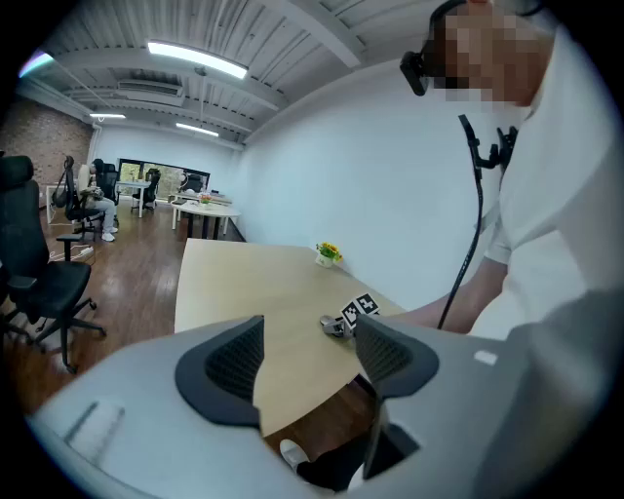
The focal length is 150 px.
- Quick check: how far is the distant mouse at (x=333, y=325) from the spot at (x=376, y=208)?
- Approx. 0.80 metres
- Estimate the camera's range to the distant mouse at (x=333, y=325).
- Approx. 0.43 metres
- From where this photo was taken, how far away is the spot at (x=376, y=208)?
- Approx. 0.93 metres
- Which lies at a shorter distance from the camera: the spot at (x=230, y=235) or the spot at (x=285, y=113)?
- The spot at (x=285, y=113)
- Report the depth value at the spot at (x=335, y=204).
- Approx. 1.19 metres
- Is it the spot at (x=252, y=242) or the spot at (x=230, y=192) that's farther from the camera?
- The spot at (x=230, y=192)
- What's the camera's distance to the spot at (x=176, y=233)?
- Approx. 2.24 metres
